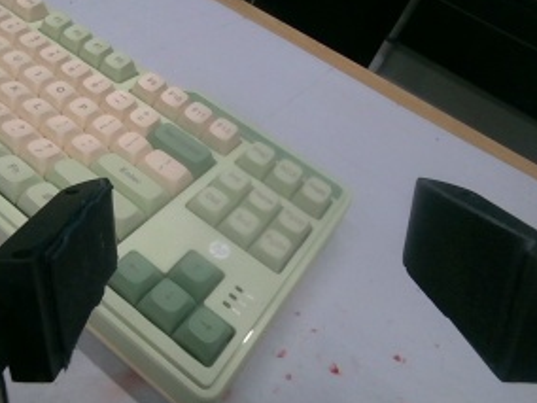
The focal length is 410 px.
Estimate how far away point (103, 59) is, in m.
0.264
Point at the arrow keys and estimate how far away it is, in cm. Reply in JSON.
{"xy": [173, 296], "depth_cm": 16.6}
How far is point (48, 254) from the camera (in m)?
0.069
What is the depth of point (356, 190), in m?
0.303
